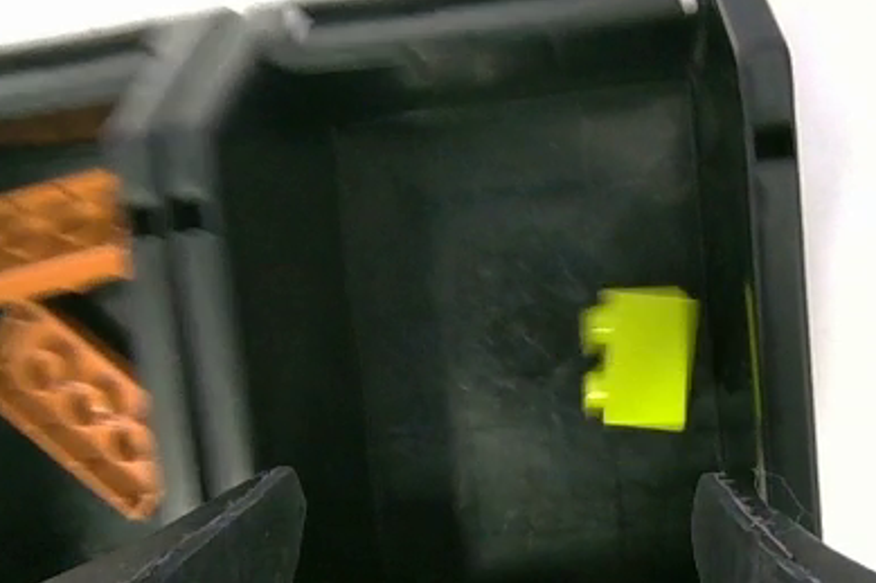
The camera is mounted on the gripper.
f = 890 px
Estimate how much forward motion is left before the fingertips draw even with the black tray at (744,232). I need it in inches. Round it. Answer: ~2 in.
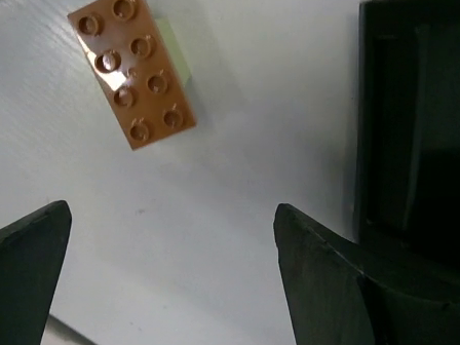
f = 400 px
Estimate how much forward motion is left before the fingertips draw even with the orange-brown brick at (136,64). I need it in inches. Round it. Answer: ~2 in.
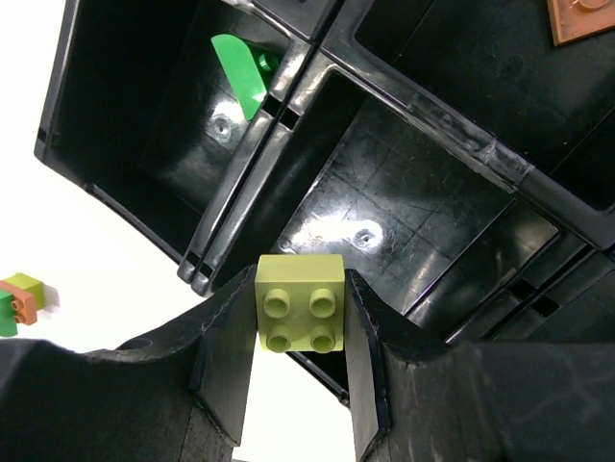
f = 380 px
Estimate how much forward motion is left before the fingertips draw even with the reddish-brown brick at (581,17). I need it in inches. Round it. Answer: ~3 in.
